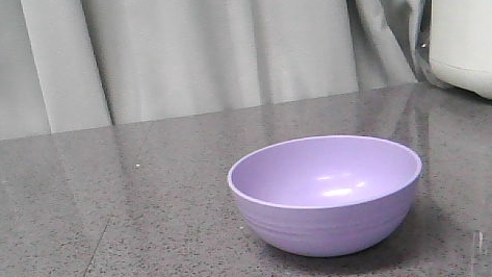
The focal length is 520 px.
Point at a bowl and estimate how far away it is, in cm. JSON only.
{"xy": [318, 196], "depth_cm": 41.3}
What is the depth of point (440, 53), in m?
0.677
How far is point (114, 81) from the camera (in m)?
0.783
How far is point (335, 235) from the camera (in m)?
0.318
